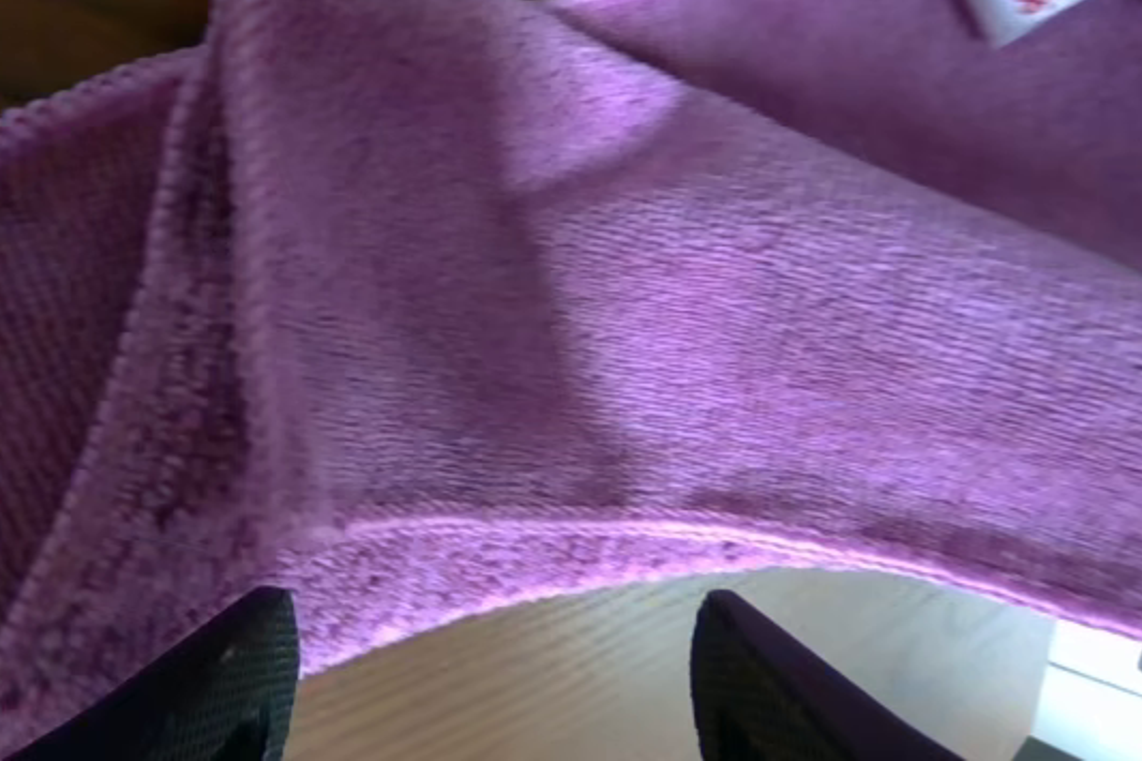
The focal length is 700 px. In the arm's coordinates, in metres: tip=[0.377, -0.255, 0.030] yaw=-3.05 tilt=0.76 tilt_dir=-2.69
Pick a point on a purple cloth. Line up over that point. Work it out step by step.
Purple cloth: pixel (470, 301)
Where the gripper would land: (399, 572)
Gap right in the image ≈ 0.011 m
Gap up in the image ≈ 0.042 m
Image right, in the arm's axes = (cos(yaw), sin(yaw)) = (cos(-3.05), sin(-3.05)) = (-0.996, -0.091)
Image up, in the arm's axes = (-sin(yaw), cos(yaw)) = (0.091, -0.996)
Move = gap right * image right + gap up * image up = 0.011 * (-0.996, -0.091) + 0.042 * (0.091, -0.996) = (-0.007, -0.043) m
New position = tip + move = (0.377, -0.255) + (-0.007, -0.043) = (0.370, -0.298) m
Length of the move = sqrt((-0.007)^2 + (-0.043)^2) = 0.044 m
Lined up before the move (within 0.02 m)? 0.044 >= 0.02, so no
